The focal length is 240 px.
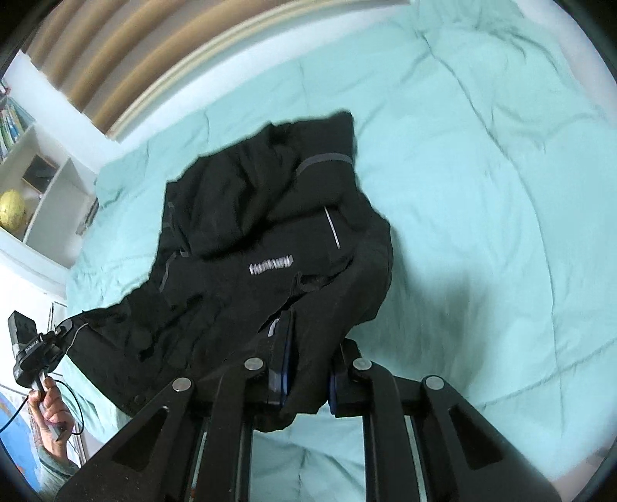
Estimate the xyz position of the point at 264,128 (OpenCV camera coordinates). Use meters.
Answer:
(-0.090, -0.277, 0.447)

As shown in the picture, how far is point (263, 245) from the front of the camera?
376 millimetres

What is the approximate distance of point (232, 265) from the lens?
0.381 metres

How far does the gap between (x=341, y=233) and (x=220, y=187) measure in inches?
8.75

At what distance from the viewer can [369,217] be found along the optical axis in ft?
1.029

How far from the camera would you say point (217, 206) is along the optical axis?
0.372 meters

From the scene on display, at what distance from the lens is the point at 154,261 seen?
1.511 feet

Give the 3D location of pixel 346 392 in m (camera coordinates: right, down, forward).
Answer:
(0.013, 0.044, 0.070)

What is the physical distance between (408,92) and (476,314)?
0.457m

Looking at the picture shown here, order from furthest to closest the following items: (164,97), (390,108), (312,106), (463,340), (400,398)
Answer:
(164,97) → (312,106) → (390,108) → (463,340) → (400,398)

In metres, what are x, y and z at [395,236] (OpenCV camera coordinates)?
(0.118, -0.030, 0.305)

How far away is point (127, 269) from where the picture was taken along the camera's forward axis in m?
0.545

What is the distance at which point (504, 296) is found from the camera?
8.58 inches

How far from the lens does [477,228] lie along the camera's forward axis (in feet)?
0.853

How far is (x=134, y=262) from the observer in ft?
1.775

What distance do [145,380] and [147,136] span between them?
101.9 centimetres

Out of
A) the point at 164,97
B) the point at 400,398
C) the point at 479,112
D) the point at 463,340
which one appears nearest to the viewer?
the point at 400,398

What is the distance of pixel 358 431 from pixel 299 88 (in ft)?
2.497

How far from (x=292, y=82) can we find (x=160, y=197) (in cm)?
52.8

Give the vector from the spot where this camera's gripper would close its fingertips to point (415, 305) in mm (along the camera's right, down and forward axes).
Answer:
(128, 18, 134)

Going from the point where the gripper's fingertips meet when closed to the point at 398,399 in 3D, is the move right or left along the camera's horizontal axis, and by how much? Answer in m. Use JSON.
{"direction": "right", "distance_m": 0.027}

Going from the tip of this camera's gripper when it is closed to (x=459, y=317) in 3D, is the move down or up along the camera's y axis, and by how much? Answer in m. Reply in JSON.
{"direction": "down", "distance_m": 0.032}

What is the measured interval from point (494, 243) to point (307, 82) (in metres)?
0.608

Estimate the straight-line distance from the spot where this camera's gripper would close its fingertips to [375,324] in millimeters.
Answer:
172

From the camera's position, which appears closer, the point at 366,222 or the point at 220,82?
the point at 366,222

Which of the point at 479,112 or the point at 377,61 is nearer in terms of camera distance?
the point at 479,112

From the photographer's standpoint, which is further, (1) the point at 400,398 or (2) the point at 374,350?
(2) the point at 374,350
